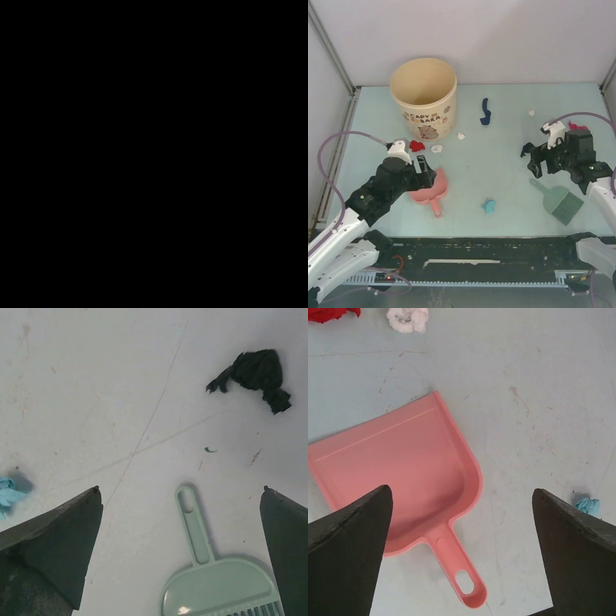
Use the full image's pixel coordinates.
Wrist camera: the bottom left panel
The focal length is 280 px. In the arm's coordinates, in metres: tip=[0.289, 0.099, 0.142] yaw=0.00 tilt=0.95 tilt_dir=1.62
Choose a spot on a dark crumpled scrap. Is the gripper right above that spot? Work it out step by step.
Dark crumpled scrap: pixel (255, 372)
Going straight down, the gripper lands at: (190, 486)
Error right in the picture ≈ 0.065 m
Error up in the picture ≈ 0.112 m
Picture right, in the arm's axes = (cos(yaw), sin(yaw)) = (cos(0.00), sin(0.00)) = (1.000, 0.000)
Picture up, in the arm's axes = (-sin(yaw), cos(yaw)) = (0.000, 1.000)
Move = error right × picture right + error up × picture up = 0.065 × (1.000, 0.000) + 0.112 × (0.000, 1.000) = (0.065, 0.112) m
New position = tip + move = (0.289, 0.099) + (0.065, 0.112) = (0.354, 0.211) m
Length of the move = √(0.065² + 0.112²) = 0.129 m
Lined up (within 0.02 m)? 0.129 ≥ 0.02, so no
